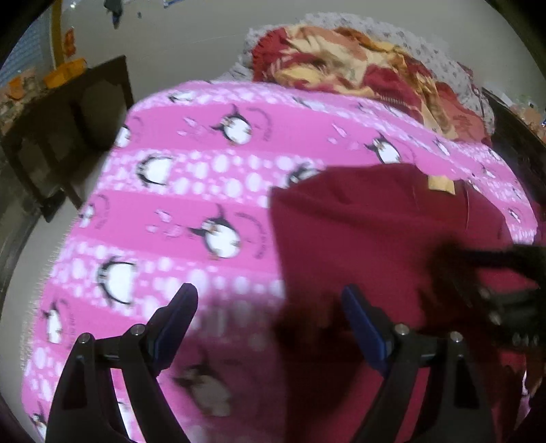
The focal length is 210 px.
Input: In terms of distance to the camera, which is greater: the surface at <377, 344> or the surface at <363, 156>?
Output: surface at <363, 156>
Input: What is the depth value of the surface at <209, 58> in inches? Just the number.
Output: 35
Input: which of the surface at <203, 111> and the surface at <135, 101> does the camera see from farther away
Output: surface at <135, 101>
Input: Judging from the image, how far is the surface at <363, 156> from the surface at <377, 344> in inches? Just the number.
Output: 8
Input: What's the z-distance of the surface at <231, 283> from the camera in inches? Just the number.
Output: 7
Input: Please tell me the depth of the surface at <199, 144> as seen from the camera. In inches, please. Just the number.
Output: 9
